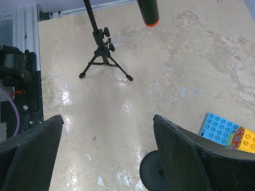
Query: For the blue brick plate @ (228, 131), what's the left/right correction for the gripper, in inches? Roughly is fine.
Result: 12 inches to the right
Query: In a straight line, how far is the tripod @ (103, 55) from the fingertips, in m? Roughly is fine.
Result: 0.35 metres
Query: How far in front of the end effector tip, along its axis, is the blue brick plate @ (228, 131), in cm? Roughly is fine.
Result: 16 centimetres
